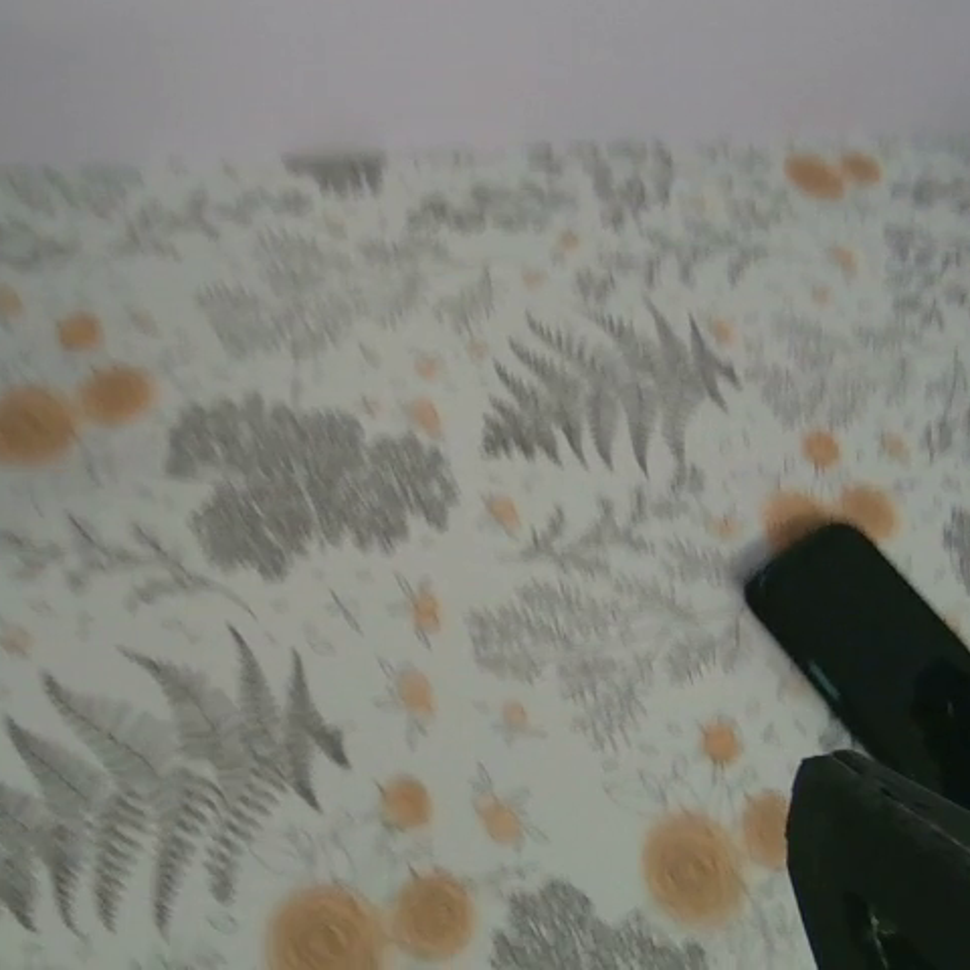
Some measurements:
Operator: can u tell if the black slab @ (x=910, y=677) is left or right of gripper
Robot: right
Operator: Tell me the along-axis distance from the gripper's tips to the black slab @ (x=910, y=677). (in centimeters) No need to be exact. Leave out the unit.
Robot: 24
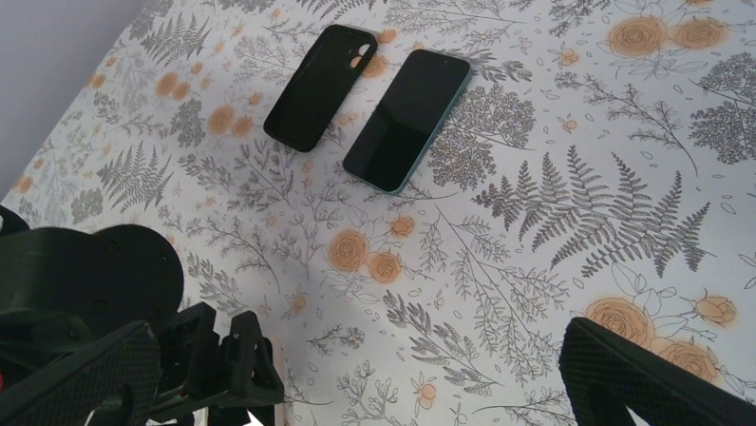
Operator: can u tell if the corner cut-out is left or right of gripper
Robot: left
Operator: Tell me the along-axis distance from the gripper's tips to the corner cut-out. (in centimeters) No need to be exact. Leave out the unit.
Robot: 40
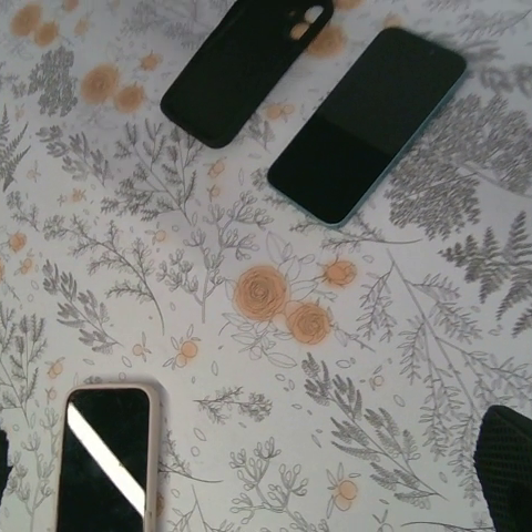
Operator: Tell me the along-axis distance from the gripper's tips to the matte black case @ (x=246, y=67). (in centimeters) No need to be exact. Leave out the unit.
Robot: 34
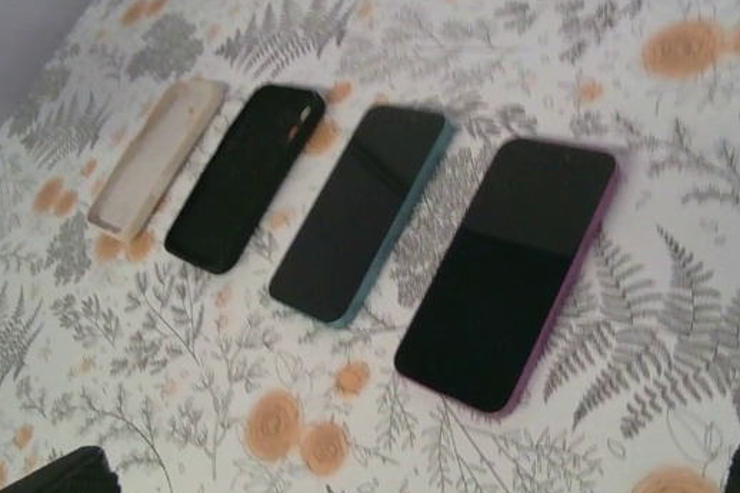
Operator: Tell me the along-axis distance from the gripper's tips to the teal case @ (x=360, y=212). (in centimeters) No need to be exact. Leave out the unit.
Robot: 28
